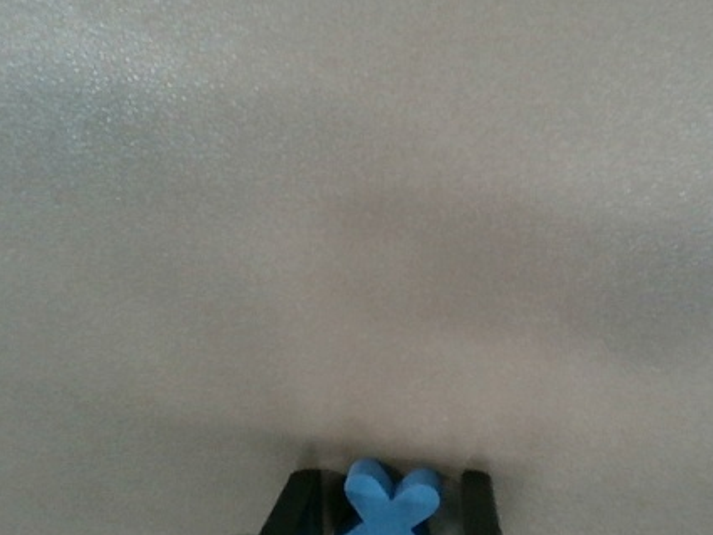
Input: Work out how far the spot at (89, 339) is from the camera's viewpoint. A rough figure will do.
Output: 0.16 meters
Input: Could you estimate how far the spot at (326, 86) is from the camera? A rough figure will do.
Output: 0.14 meters
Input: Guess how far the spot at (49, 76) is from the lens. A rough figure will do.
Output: 0.15 meters
